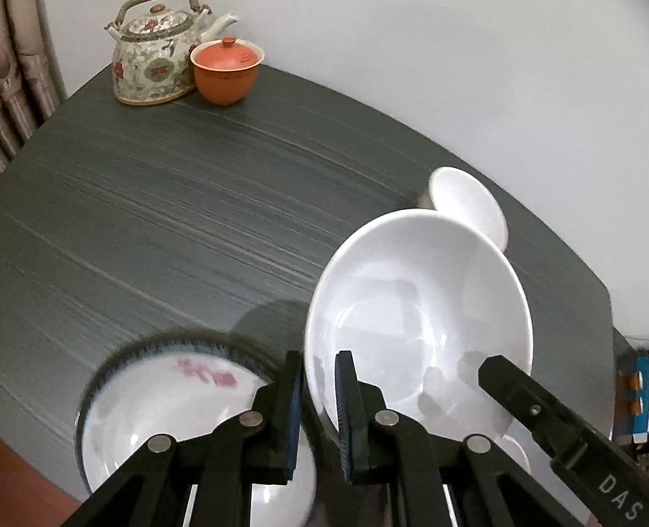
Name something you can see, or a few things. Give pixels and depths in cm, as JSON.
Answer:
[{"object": "flowered teapot", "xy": [151, 54], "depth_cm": 23.3}, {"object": "orange lidded cup", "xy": [225, 72], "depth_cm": 26.1}, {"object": "large white bowl", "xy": [420, 304], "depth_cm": 15.9}]

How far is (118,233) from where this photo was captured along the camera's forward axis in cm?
23.0

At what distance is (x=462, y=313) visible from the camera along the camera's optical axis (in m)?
0.15

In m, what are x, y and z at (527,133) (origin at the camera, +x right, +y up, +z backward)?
(0.303, 0.200, -0.347)

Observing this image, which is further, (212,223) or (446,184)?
(446,184)

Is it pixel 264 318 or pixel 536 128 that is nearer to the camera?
pixel 264 318

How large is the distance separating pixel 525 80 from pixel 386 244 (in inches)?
14.47

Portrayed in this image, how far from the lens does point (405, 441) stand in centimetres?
6.3

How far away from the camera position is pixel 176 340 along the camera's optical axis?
0.20 metres

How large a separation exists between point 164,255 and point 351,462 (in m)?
0.23

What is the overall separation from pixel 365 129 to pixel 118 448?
0.45 m

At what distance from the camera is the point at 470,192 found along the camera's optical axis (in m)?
0.32

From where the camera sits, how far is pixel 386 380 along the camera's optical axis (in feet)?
0.50

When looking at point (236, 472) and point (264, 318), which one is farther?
point (264, 318)

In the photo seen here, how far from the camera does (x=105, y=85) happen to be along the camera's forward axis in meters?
0.29

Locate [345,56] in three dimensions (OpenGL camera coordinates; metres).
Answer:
(0.029, 0.290, -0.348)

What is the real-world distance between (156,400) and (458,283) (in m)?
0.22

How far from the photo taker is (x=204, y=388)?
19.5 cm
